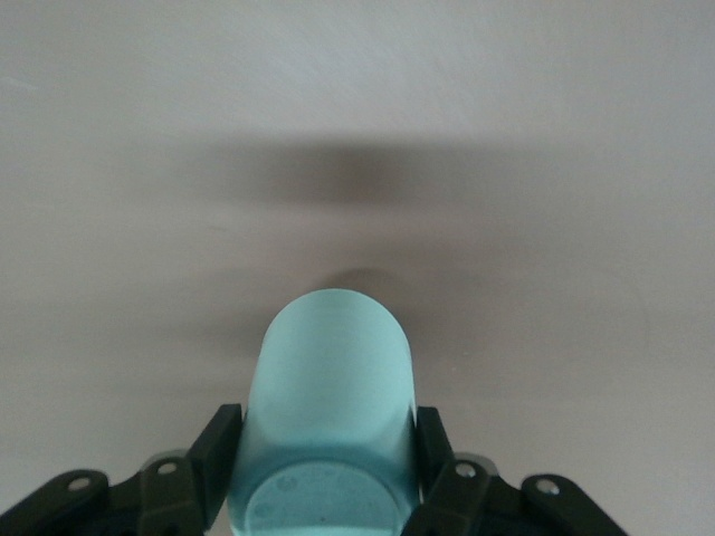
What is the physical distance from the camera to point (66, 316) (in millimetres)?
242

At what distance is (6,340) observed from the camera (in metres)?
0.247

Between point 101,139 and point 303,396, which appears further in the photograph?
point 101,139

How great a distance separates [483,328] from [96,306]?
0.715ft

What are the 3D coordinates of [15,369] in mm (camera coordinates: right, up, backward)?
(-204, -59, -253)

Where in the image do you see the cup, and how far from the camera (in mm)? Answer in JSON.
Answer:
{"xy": [329, 402], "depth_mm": 123}

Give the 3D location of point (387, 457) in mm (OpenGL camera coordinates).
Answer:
(7, -50, -115)

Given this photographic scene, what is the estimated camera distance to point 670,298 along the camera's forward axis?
0.789 ft

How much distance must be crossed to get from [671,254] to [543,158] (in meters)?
0.092

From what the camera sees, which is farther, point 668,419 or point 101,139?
point 668,419

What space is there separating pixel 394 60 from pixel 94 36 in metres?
0.138

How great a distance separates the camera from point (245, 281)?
236 millimetres

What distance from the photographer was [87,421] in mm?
265

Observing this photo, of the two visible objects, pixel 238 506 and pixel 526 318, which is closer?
pixel 238 506

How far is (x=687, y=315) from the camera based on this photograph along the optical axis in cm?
24.4

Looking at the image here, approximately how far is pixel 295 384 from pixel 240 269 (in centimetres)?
11.6

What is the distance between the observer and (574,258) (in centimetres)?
23.2

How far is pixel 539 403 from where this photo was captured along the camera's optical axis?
0.263 meters
